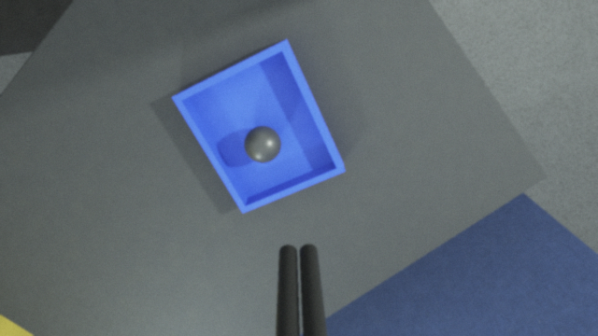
the spot at x=161, y=47 distance from lens	389mm
the spot at x=248, y=1 distance from lens	369mm
the spot at x=512, y=328 distance from lens	575mm
